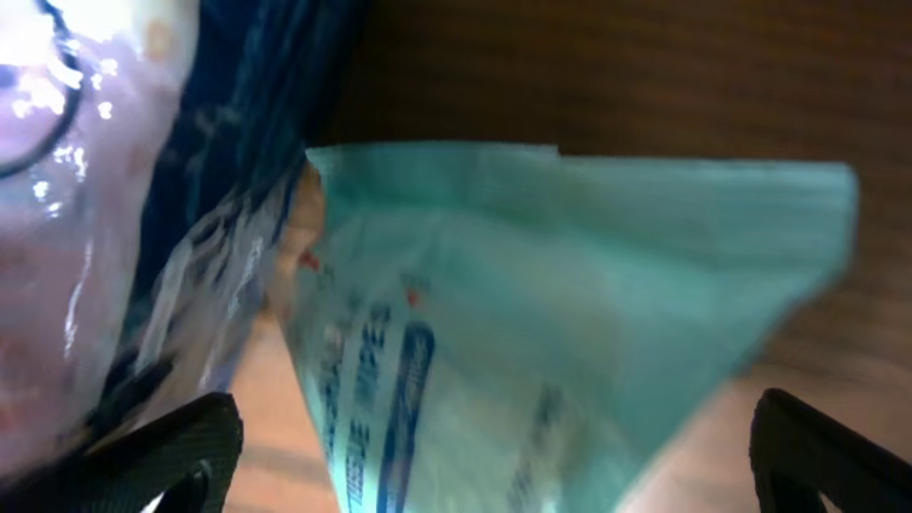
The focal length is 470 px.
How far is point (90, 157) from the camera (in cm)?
4.8
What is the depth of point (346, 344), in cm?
6.7
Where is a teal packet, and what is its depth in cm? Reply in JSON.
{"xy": [543, 291], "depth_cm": 5.6}
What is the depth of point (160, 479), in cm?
6.4
